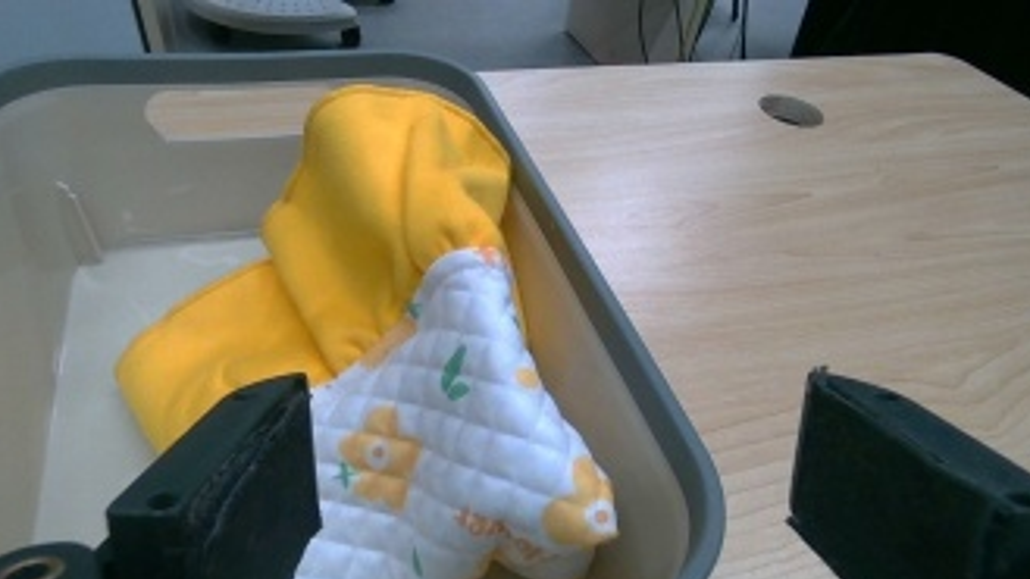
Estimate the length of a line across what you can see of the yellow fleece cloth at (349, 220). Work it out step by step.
Real size: about 15.9 cm
Edges: (127, 396), (476, 121)
Apparent size = sqrt((476 - 127)^2 + (396 - 121)^2) = 444 px
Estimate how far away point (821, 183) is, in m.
0.440
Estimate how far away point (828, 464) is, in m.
0.090
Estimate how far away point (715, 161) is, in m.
0.444
